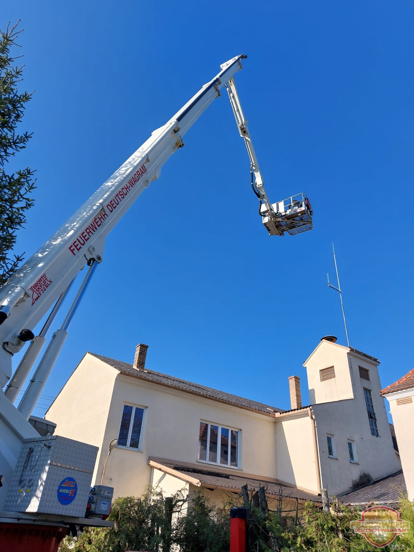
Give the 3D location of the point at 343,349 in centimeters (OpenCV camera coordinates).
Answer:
(757, 409, 2230)

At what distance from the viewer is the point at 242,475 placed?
60.0ft

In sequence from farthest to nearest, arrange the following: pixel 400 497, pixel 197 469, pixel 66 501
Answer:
pixel 197 469
pixel 400 497
pixel 66 501

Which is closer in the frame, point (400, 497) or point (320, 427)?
point (400, 497)

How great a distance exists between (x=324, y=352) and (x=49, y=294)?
62.9 feet

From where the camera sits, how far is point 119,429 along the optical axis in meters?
15.4

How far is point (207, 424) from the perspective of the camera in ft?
60.2

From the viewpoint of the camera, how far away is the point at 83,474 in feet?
19.1

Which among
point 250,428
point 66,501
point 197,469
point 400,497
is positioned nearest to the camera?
point 66,501

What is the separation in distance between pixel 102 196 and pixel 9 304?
328 cm

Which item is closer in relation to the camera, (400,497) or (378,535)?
(378,535)

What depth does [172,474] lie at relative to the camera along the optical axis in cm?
1457

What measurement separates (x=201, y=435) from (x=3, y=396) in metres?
13.4

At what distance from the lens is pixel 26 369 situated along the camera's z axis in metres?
6.75

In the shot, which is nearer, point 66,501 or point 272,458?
point 66,501

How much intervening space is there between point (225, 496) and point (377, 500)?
5.59 m

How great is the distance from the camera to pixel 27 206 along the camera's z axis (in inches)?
325

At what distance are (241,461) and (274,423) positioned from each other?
3.37 meters

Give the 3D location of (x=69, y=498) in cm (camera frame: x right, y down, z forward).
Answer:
(-189, 307, 556)

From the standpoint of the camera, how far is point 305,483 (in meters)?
18.4

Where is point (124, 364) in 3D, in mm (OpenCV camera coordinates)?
(-4007, 4268, 19484)

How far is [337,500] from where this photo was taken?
8250mm

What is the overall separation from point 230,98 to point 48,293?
12.2 metres
